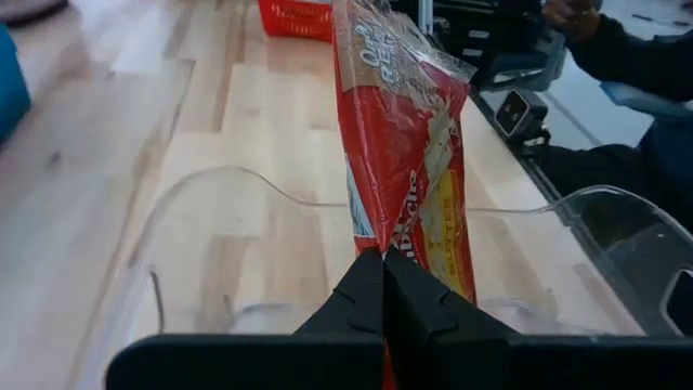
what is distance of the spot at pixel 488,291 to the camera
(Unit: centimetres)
26.1 centimetres.
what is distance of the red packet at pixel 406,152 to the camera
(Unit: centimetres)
10.8 centimetres.
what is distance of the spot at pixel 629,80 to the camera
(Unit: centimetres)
74.5 centimetres.
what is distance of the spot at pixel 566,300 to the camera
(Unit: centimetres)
26.7 centimetres.
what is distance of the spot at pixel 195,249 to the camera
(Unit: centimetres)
24.8 centimetres.
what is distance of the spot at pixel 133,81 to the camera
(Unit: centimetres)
38.5 centimetres.
